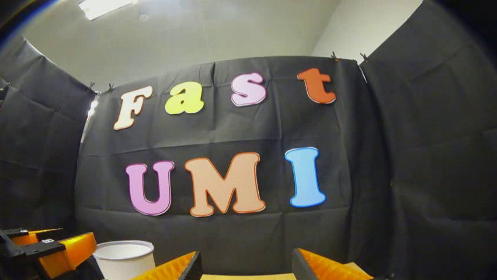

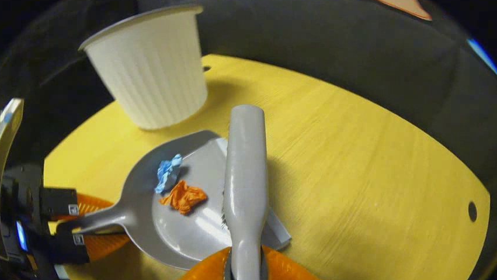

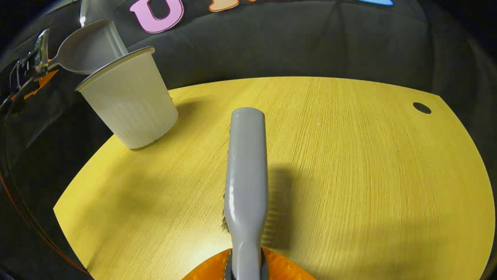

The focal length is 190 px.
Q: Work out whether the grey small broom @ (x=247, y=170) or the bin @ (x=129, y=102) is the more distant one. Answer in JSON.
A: {"value": "bin"}
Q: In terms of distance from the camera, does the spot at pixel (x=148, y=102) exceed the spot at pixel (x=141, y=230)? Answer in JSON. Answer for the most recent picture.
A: {"value": true}
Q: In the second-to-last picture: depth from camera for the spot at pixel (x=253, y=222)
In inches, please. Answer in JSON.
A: {"value_in": 4.4}
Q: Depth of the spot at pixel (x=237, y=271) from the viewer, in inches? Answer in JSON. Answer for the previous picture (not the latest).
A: {"value_in": 3.5}
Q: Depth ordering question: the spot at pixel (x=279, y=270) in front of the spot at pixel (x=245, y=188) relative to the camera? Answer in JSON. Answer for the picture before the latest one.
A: {"value": true}
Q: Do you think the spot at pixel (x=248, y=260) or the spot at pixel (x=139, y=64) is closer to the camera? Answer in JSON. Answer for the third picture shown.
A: {"value": "spot at pixel (x=248, y=260)"}
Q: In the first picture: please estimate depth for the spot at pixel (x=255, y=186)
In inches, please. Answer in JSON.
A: {"value_in": 32.5}
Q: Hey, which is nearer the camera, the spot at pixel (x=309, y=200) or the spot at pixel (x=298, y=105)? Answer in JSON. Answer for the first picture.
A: {"value": "spot at pixel (x=309, y=200)"}
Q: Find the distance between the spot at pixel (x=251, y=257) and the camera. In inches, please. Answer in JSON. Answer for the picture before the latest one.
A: {"value_in": 3.7}
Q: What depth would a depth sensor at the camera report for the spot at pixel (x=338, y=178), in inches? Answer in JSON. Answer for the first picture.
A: {"value_in": 32.1}
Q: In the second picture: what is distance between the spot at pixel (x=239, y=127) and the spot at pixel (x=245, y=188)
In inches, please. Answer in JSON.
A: {"value_in": 2.4}
